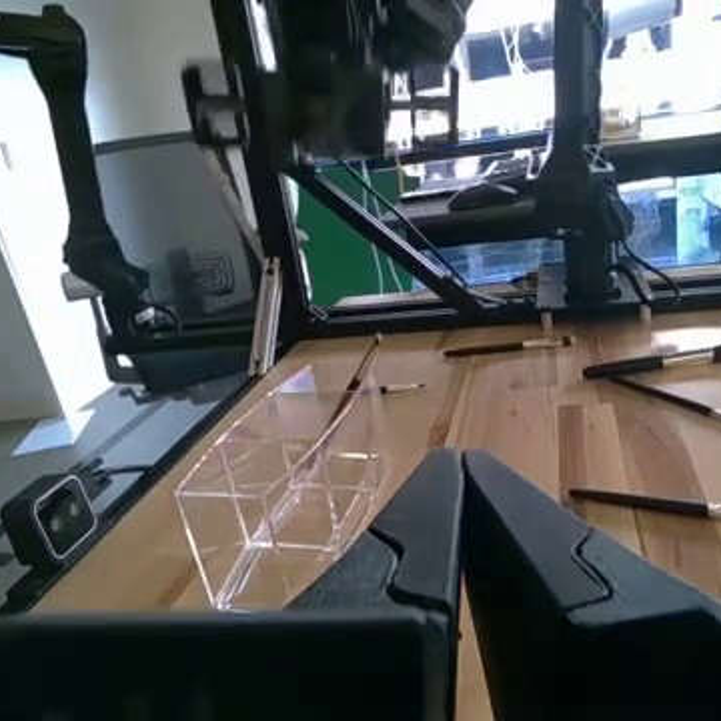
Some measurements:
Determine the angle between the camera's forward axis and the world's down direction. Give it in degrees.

70 deg

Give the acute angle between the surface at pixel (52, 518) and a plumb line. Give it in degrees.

8 deg

